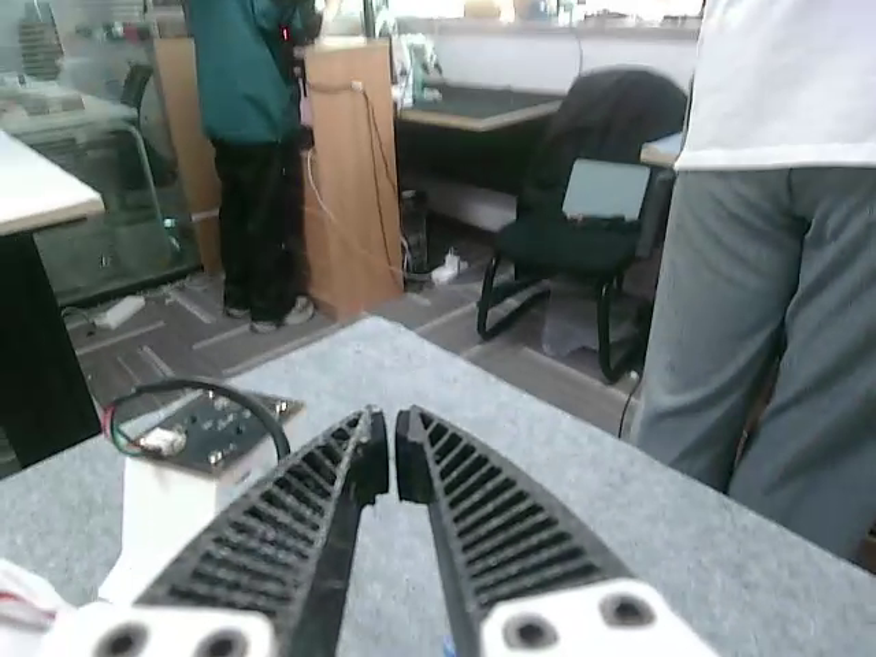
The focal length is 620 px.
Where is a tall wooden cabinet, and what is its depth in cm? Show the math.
Pixel: (345, 164)
Edges: (347, 38), (356, 312)
Apparent size = √((356 − 347)² + (312 − 38)²) = 274 px
True size ≈ 80.5 cm
Depth = focal length × true size / apparent size = 620 × 80.5 / 274 = 182.2 cm
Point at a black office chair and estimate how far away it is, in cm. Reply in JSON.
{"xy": [596, 152], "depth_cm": 163.7}
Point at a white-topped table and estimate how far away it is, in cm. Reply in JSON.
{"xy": [41, 185], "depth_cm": 113.3}
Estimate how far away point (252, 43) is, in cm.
156.9
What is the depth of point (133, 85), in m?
2.043
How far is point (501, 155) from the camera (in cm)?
216.2
